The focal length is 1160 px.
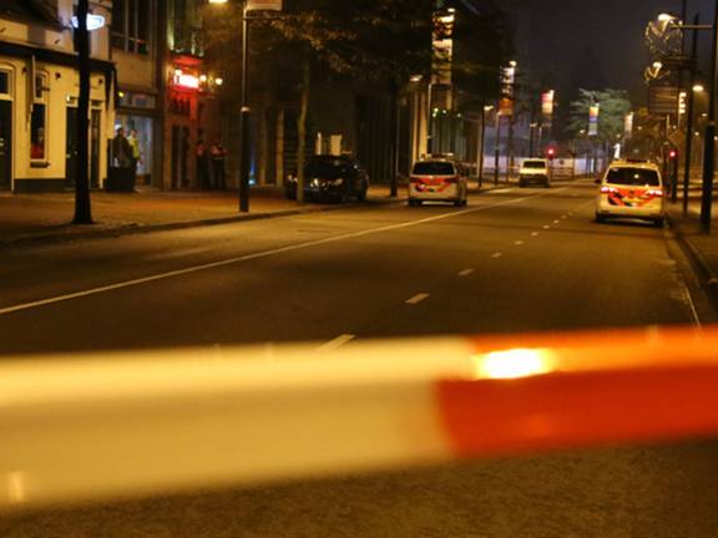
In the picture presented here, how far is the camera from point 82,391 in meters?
1.89

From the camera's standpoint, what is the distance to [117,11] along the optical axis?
3720 cm

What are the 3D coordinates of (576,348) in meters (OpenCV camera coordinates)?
(0.46, 0.17, 2.43)

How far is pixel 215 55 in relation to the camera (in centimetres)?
4274

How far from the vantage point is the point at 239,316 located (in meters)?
11.6

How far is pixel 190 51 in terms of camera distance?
41.4 meters

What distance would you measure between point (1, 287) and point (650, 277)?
379 inches

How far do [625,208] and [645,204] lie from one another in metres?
0.54

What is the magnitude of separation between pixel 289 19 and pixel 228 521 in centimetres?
3123

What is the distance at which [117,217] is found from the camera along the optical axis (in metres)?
25.2

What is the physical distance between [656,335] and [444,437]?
1.01 meters

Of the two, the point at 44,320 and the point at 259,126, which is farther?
the point at 259,126

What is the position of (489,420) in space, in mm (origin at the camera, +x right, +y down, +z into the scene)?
(240, 279, 2133)

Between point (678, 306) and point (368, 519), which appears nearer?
point (368, 519)

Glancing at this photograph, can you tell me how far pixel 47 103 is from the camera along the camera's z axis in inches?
1317

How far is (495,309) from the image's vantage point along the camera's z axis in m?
12.8

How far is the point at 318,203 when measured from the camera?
38.3 m

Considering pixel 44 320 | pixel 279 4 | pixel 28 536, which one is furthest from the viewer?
pixel 279 4

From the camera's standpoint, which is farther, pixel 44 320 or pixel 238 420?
pixel 44 320

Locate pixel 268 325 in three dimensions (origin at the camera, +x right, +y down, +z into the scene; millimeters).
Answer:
(-856, 537, 10993)

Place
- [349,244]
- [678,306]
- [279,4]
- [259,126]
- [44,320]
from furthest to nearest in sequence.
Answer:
[259,126], [279,4], [349,244], [678,306], [44,320]

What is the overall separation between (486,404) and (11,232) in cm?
1891

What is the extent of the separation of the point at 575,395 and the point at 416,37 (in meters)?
41.7
